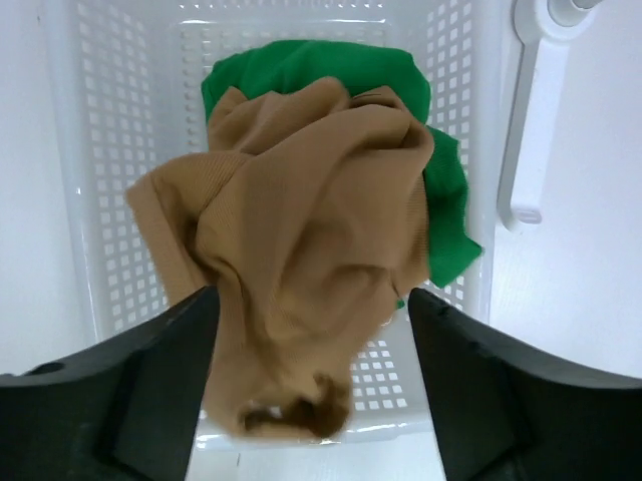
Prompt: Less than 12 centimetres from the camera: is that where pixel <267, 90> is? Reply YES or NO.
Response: NO

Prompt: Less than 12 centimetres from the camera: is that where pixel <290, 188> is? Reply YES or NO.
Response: NO

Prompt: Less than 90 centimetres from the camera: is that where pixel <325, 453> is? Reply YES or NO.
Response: YES

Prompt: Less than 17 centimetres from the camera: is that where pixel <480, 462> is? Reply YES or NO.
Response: YES

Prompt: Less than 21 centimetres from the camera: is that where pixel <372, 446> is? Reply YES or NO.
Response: NO

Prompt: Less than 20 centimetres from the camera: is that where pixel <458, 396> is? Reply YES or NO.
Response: YES

